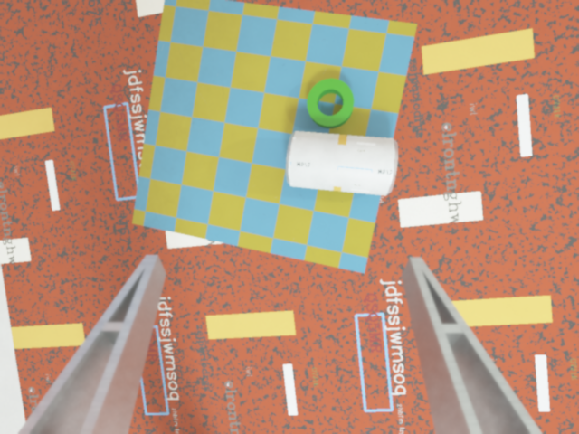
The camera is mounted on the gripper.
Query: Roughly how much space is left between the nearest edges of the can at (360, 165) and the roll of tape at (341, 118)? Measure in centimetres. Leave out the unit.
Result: 1.4
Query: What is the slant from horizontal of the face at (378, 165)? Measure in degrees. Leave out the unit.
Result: 2
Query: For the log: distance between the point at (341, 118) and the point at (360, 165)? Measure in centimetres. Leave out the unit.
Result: 7.9
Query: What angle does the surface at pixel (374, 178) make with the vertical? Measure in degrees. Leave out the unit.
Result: 61
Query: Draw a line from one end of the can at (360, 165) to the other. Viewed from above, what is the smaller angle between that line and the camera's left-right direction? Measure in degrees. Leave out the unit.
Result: 6
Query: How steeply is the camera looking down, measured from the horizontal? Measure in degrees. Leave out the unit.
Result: 81
